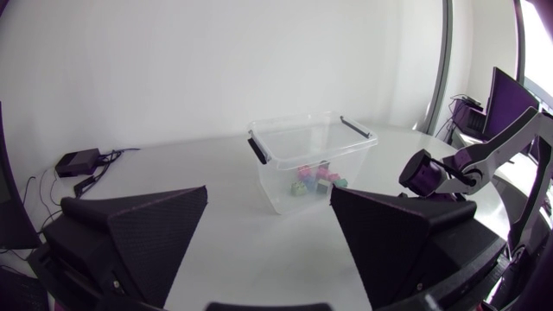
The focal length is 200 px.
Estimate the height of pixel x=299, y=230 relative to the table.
0.0 cm
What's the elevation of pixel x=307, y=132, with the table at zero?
12.5 cm
